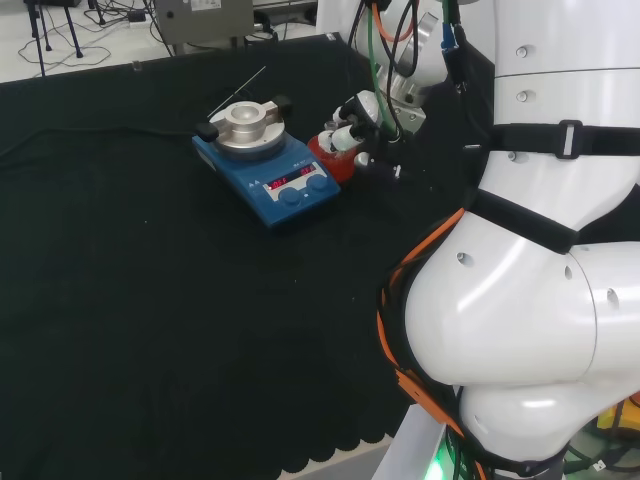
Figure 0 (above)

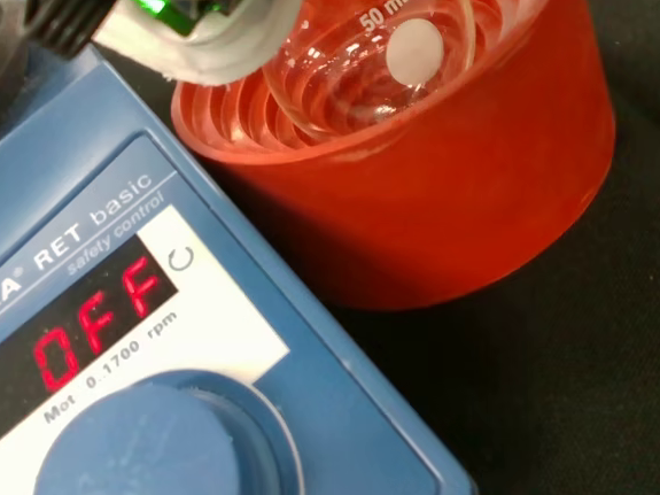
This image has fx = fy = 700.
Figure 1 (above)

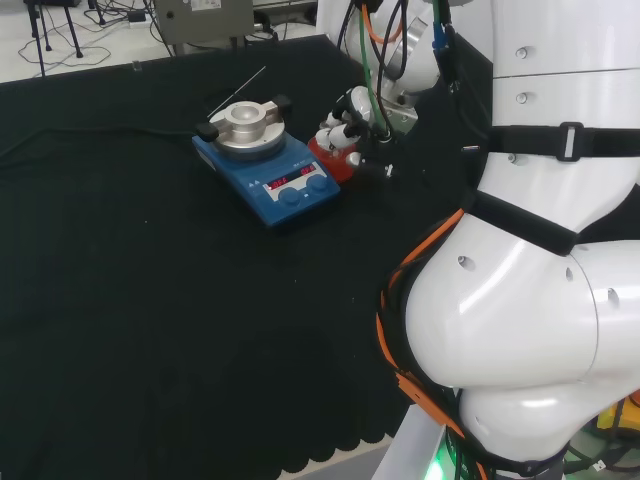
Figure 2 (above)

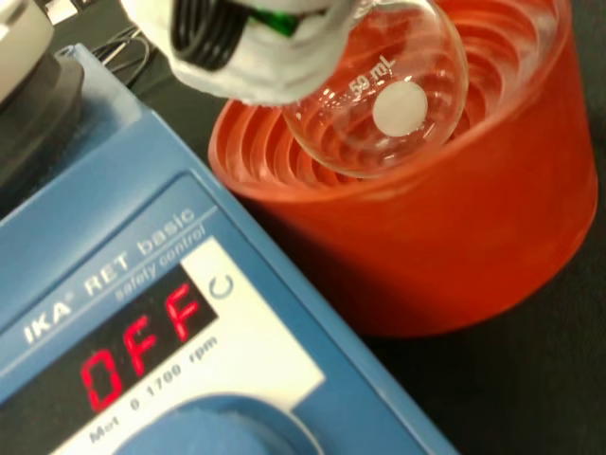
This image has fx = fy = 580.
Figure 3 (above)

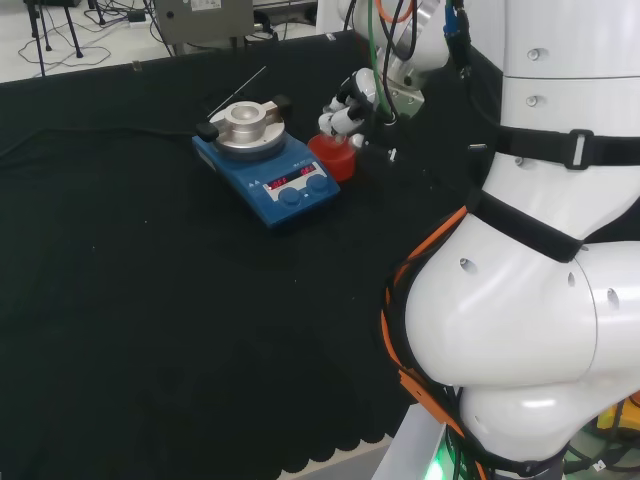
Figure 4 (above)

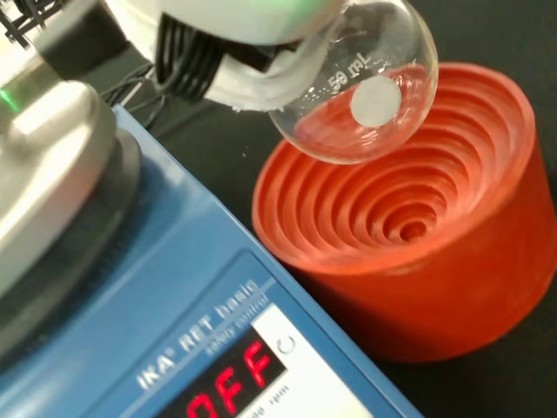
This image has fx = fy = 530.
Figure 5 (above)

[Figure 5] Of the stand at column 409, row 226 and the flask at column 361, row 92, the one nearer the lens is the flask.
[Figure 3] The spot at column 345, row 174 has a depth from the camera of fifteen centimetres.
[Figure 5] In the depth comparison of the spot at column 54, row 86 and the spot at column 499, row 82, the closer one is the spot at column 499, row 82.
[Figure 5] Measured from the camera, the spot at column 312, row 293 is sixteen centimetres away.
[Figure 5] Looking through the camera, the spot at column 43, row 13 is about two hundred sixty-seven centimetres away.
